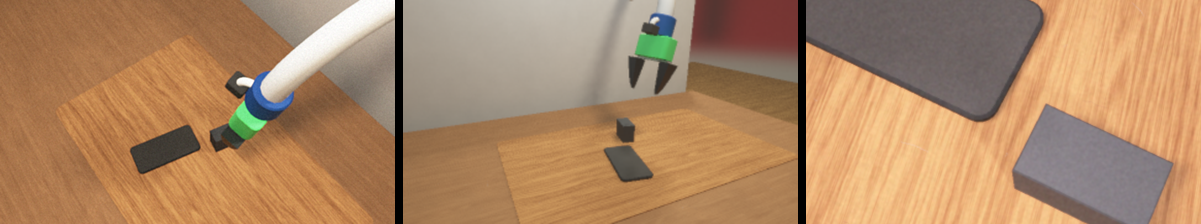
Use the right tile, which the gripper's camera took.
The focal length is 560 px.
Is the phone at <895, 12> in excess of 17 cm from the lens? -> yes
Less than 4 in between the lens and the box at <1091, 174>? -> no
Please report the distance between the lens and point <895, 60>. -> approximately 29.9 cm
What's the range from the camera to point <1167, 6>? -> approximately 31.1 cm
